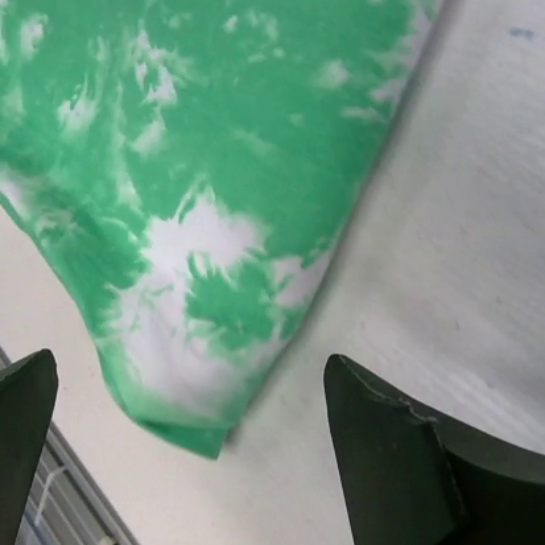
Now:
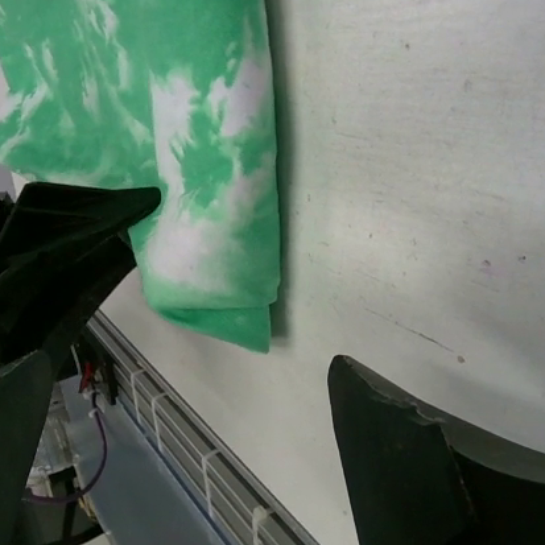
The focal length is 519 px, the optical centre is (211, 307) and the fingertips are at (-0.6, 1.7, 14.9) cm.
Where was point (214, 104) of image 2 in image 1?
[279, 273]
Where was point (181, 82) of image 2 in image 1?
[250, 230]
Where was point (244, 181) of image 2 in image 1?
[278, 343]
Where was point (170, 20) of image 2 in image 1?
[273, 182]
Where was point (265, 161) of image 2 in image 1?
[298, 329]
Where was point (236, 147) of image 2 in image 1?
[284, 316]
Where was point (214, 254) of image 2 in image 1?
[223, 392]
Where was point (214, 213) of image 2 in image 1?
[238, 359]
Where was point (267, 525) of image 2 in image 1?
out of view
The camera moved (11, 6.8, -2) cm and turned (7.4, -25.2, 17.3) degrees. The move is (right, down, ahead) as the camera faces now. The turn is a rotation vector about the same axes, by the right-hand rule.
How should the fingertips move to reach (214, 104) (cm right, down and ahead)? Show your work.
In image 1: (279, 273)
Lens distortion: small
Without the rotation = (279, 273) rotated by (-7.4, 25.2, -17.3) degrees = (534, 280)
Disparity in x = 534 - 214 = 320 px
Pixels from centre = 534 - 211 = 323 px
Depth = (focal length * move right - pixels from centre * move ahead) / disparity = (519 * 11 - 323 * (-2)) / 320 = (5709 - (-646)) / 320 = 6355 / 320 = 19.9 cm
Right of the camera = (x - centre x) * depth / focal length = (214 - 211) * 19.9 / 519 = 0.1 cm
Down from the camera = (y - centre y) * depth / focal length = (104 - 307) * 19.9 / 519 = -7.8 cm
Offset = (right, down, depth) - fingertips = (0.1, -7.8, 19.9) - (-0.6, 1.7, 14.9) = (0.7, -9.5, 5.0) cm
Between the fingers? no
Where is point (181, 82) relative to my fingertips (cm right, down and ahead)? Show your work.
In image 1: (250, 230)
Lens distortion: small
Without the rotation = (250, 230) rotated by (-7.4, 25.2, -17.3) degrees = (480, 245)
Disparity in x = 480 - 181 = 299 px
Pixels from centre = 480 - 211 = 269 px
Depth = (focal length * move right - pixels from centre * move ahead) / disparity = (519 * 11 - 269 * (-2)) / 299 = (5709 - (-538)) / 299 = 6247 / 299 = 20.9 cm
Right of the camera = (x - centre x) * depth / focal length = (181 - 211) * 20.9 / 519 = -1.2 cm
Down from the camera = (y - centre y) * depth / focal length = (82 - 307) * 20.9 / 519 = -9.1 cm
Offset = (right, down, depth) - fingertips = (-1.2, -9.1, 20.9) - (-0.6, 1.7, 14.9) = (-0.6, -10.8, 6.0) cm
Between the fingers? no
